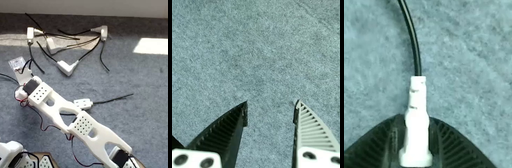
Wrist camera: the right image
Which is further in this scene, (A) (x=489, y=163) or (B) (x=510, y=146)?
(B) (x=510, y=146)

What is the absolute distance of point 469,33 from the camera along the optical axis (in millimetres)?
120

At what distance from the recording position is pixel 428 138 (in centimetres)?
11.0

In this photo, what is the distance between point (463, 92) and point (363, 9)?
0.221 feet

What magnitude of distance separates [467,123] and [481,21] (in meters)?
0.053

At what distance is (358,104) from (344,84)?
1.3cm

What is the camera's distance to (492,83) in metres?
0.121

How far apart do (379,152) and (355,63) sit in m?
0.051

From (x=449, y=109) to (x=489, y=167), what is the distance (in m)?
0.039

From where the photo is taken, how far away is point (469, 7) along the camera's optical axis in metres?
0.119

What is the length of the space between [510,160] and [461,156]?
0.132 feet

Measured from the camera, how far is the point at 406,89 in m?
0.126

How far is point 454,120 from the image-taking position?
4.96 inches

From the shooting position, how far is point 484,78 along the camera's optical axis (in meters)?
0.122

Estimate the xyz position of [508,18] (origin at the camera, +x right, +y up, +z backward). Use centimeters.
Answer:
(4.0, 3.3, -11.7)

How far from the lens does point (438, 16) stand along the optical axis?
0.121 m

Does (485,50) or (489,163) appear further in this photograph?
(485,50)

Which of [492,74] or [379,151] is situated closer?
[379,151]

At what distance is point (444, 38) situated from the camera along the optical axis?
12.2 cm

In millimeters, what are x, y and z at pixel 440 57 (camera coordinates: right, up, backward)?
(7, 14, -123)

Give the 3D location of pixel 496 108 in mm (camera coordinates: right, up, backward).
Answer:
(35, -13, -122)
